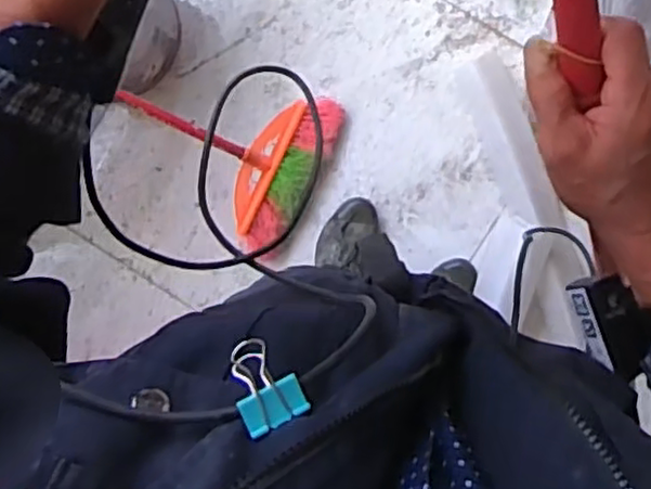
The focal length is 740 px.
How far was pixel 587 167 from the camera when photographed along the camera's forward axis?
409 millimetres

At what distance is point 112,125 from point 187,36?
0.228m

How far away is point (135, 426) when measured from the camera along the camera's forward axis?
28.3cm

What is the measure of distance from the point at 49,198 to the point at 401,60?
1.111 metres

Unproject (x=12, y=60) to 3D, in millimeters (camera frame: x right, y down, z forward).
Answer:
(-131, -77, 307)

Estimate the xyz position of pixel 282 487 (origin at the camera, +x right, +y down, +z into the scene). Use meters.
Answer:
(-0.015, 0.083, 0.255)

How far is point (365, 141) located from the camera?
1405 millimetres

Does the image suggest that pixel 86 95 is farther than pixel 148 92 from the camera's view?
No

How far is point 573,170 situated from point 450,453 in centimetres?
18.9

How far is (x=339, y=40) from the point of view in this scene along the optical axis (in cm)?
139.1

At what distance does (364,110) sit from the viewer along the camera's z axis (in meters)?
1.396

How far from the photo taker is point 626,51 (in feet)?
1.254

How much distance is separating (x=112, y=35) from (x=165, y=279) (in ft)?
3.719

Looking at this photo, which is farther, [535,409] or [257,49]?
[257,49]

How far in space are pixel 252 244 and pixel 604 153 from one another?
3.316ft

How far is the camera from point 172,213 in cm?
144.9

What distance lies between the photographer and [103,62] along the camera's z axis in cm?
35.6

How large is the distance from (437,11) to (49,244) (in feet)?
2.897

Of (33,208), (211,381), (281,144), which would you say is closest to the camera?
(211,381)

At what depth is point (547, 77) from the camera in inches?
16.37

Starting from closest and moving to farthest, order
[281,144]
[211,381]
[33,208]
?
[211,381]
[33,208]
[281,144]

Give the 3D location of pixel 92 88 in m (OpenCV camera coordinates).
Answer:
(-0.113, -0.076, 0.356)

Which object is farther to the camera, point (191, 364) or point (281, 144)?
point (281, 144)
